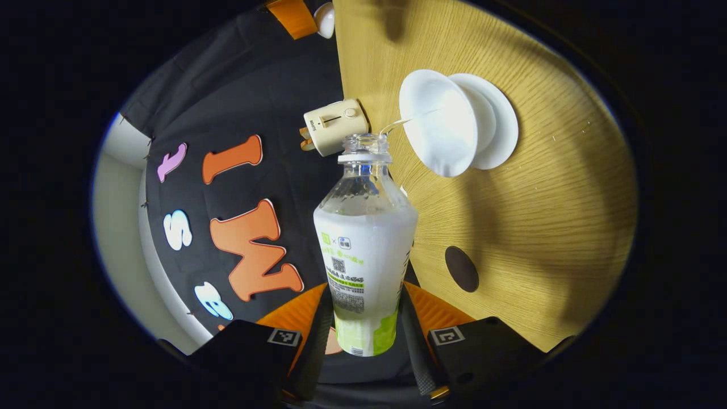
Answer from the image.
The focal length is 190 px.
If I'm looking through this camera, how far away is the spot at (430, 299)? ~10.8 centimeters.
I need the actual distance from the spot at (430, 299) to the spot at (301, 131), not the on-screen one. ~55.9 centimeters.
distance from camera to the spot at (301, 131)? ~48.8 centimeters.
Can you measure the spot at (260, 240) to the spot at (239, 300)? ~32.2 centimeters.
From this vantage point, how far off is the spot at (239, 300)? ~49.5 centimeters.
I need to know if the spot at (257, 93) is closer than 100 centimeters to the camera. Yes.
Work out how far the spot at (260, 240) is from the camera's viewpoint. ~52.6 centimeters.
